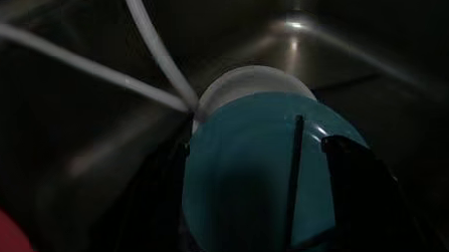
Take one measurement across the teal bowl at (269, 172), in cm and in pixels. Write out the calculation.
Actual span: about 19.2 cm
Opposite edges: (201, 247), (329, 109)
Span in the image = sqrt((329 - 201)^2 + (247 - 109)^2) = 188 px
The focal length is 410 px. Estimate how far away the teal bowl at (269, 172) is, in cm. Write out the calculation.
Distance from the camera = focal length * actual span / span in the image = 410 * 19.2 / 188 = 41.9 cm
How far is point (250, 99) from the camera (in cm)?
43.8
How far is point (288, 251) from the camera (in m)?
0.368
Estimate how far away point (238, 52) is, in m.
0.581
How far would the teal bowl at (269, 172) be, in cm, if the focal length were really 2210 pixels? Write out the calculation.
Distance from the camera = focal length * actual span / span in the image = 2210 * 19.2 / 188 = 225.7 cm
